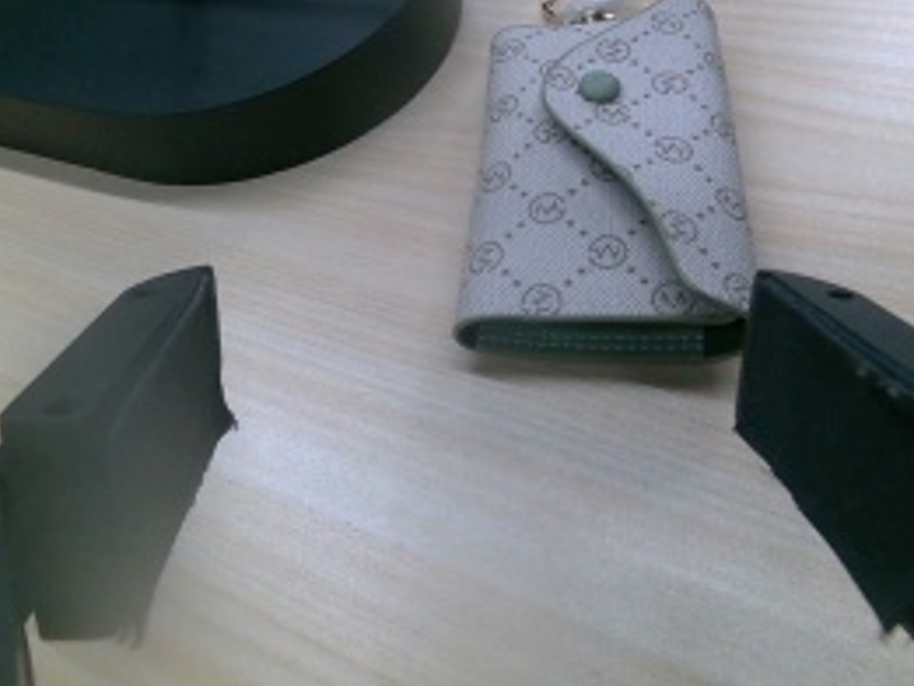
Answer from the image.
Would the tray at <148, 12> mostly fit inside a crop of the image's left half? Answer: Yes.
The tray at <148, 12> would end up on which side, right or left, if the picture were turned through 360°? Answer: Left.
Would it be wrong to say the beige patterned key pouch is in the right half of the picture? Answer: No.
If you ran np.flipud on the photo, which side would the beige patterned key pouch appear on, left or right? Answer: Right.
